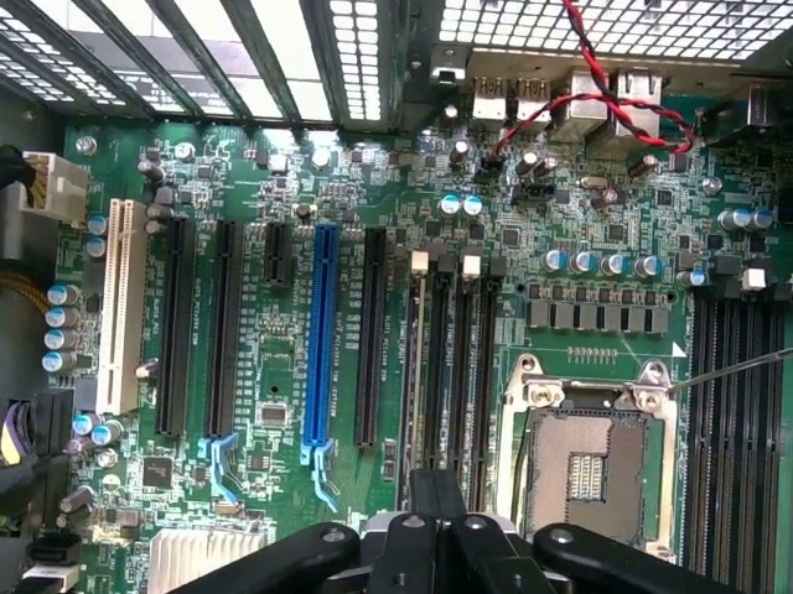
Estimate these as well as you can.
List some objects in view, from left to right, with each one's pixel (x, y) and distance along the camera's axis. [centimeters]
cylindrical capacitor: [55, 339], 19.7 cm
cylindrical capacitor: [57, 317], 19.7 cm
cylindrical capacitor: [81, 496], 20.1 cm
cylindrical capacitor: [83, 425], 19.8 cm
cylindrical capacitor: [108, 433], 19.9 cm
white PCI slot: [124, 287], 19.4 cm
cylindrical capacitor: [150, 170], 19.9 cm
black RAM slot: [176, 306], 20.1 cm
black expansion slot: [227, 279], 20.4 cm
blue PCIe slot: [316, 443], 19.9 cm
black RAM slot: [376, 260], 20.5 cm
cylindrical capacitor: [449, 206], 20.3 cm
cylindrical capacitor: [529, 160], 20.1 cm
cylindrical capacitor: [554, 260], 20.4 cm
cylindrical capacitor: [607, 197], 20.1 cm
cylindrical capacitor: [616, 264], 20.5 cm
cylindrical capacitor: [644, 165], 20.3 cm
cylindrical capacitor: [652, 266], 20.4 cm
cylindrical capacitor: [690, 279], 20.5 cm
cylindrical capacitor: [736, 219], 20.5 cm

